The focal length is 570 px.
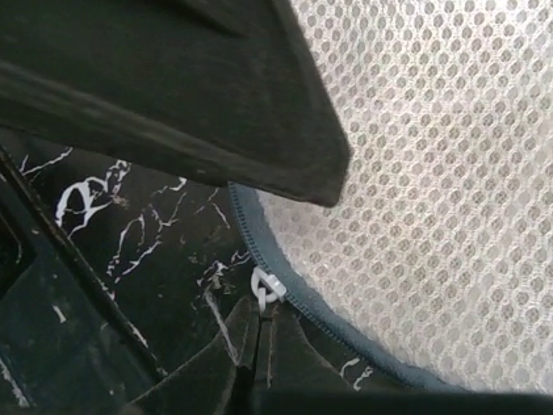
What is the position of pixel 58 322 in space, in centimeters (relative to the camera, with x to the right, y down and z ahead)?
(-11.8, 6.3, 30.9)

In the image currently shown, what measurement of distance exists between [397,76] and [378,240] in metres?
0.043

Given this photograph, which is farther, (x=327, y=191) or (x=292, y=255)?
(x=292, y=255)

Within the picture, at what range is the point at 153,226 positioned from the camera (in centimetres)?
29.9

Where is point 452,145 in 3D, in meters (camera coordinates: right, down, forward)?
(0.041, -0.015, 0.134)

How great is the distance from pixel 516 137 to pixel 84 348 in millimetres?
247

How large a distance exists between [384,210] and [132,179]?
0.678ft

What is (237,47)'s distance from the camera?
96 millimetres

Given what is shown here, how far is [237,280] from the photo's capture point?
0.273 meters

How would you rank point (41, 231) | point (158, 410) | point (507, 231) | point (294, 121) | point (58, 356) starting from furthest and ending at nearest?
point (41, 231) → point (58, 356) → point (507, 231) → point (294, 121) → point (158, 410)

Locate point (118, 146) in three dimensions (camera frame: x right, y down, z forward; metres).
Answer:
(-0.025, -0.010, 0.091)

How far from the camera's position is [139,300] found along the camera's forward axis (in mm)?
290

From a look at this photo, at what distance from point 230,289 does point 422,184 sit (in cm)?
15.7

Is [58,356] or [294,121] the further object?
[58,356]

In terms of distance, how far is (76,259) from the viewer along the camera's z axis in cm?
31.2

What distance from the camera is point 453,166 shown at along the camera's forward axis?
132 mm

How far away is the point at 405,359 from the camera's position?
119mm

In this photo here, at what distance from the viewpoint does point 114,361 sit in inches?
11.42

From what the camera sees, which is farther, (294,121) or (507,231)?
(507,231)

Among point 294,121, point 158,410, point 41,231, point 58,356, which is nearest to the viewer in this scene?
point 158,410

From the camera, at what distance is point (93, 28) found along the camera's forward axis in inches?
3.31

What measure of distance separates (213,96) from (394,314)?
6.2cm

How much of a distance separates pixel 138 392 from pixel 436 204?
0.207 meters
